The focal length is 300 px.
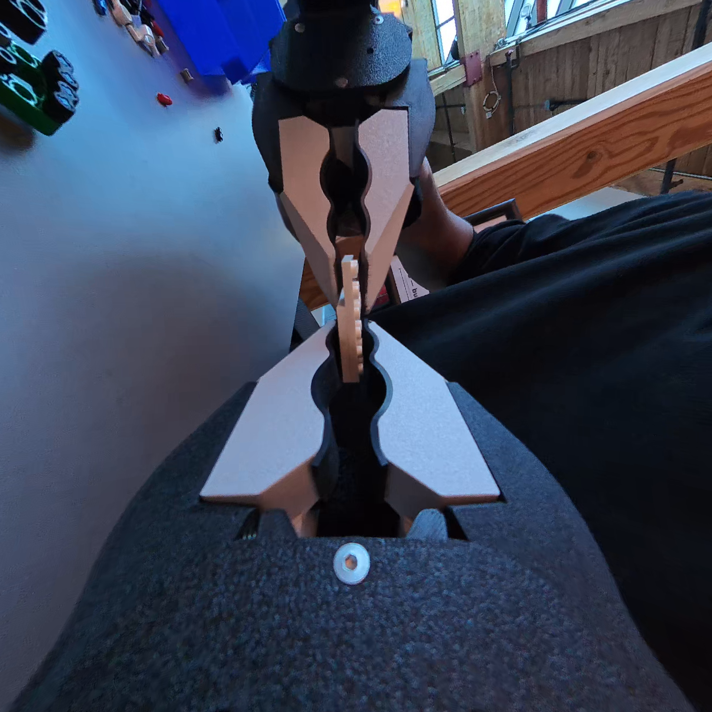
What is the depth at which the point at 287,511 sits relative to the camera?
6.7cm

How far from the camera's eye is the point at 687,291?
17.6 centimetres

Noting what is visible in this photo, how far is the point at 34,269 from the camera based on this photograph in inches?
4.02

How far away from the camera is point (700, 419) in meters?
0.133

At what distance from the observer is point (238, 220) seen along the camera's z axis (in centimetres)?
27.9

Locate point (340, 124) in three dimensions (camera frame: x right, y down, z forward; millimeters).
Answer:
(-8, -126, 162)

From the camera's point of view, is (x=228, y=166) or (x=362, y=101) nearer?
(x=362, y=101)

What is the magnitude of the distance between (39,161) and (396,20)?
0.177 meters

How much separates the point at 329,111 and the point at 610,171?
3.098ft

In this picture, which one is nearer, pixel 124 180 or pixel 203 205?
pixel 124 180

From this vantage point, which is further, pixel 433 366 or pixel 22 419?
pixel 433 366

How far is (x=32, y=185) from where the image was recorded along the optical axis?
0.111m

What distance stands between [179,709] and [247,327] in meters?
0.208

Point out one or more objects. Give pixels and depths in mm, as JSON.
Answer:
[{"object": "white table", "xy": [115, 270], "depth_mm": 132}, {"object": "blue bin", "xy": [223, 38], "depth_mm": 297}]

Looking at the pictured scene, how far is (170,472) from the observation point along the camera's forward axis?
68 millimetres

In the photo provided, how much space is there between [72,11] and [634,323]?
1.199 ft

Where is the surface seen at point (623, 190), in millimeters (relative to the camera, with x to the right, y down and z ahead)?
(2685, -1664, 3002)

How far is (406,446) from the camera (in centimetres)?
7.5
